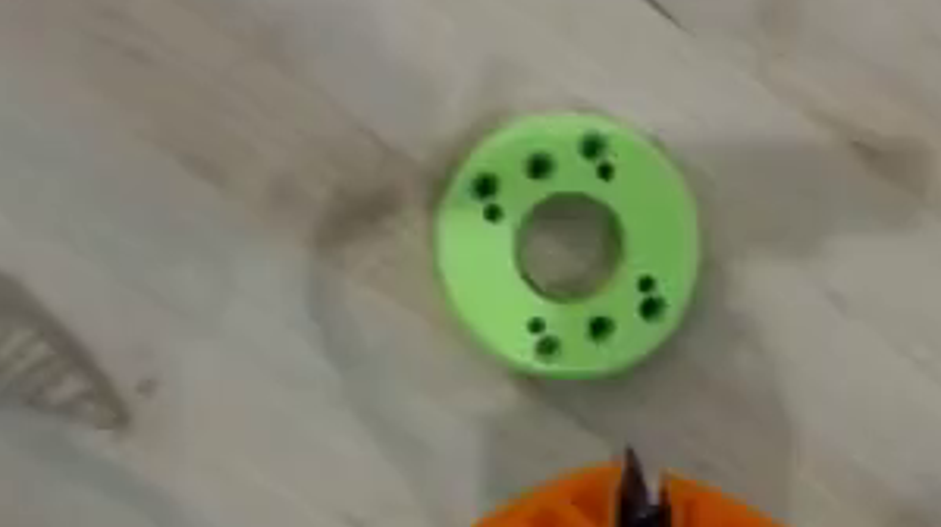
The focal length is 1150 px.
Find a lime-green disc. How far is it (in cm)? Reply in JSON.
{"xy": [569, 243], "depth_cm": 40.9}
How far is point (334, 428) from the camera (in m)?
0.41
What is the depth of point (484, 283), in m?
0.39
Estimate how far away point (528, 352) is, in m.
0.40
